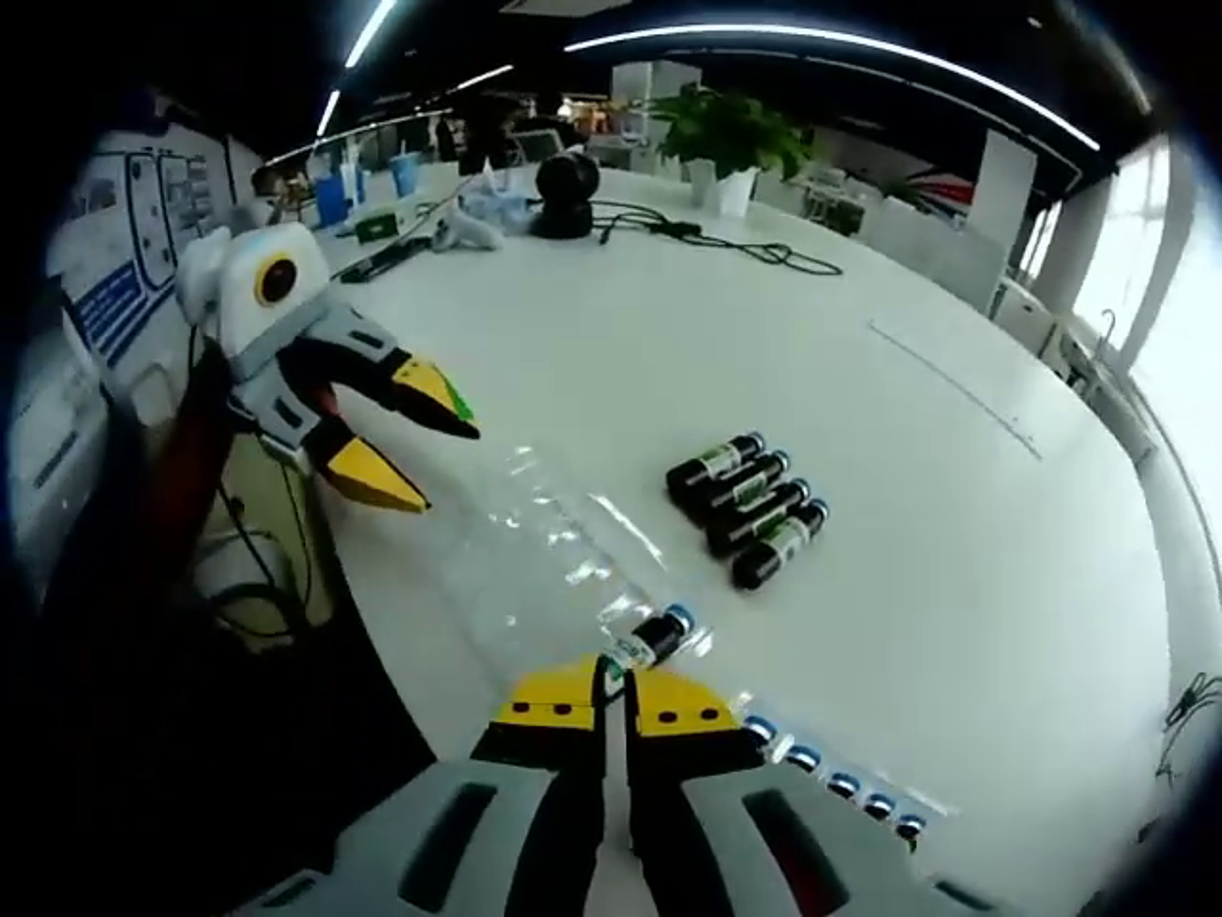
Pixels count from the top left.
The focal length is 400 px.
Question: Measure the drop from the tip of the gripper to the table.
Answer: About 4.5 centimetres

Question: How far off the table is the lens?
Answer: About 17.7 centimetres

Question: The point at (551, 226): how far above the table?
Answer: About 2.0 centimetres

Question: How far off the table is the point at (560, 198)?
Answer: About 6.5 centimetres

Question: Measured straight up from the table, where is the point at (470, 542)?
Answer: About 0.0 centimetres

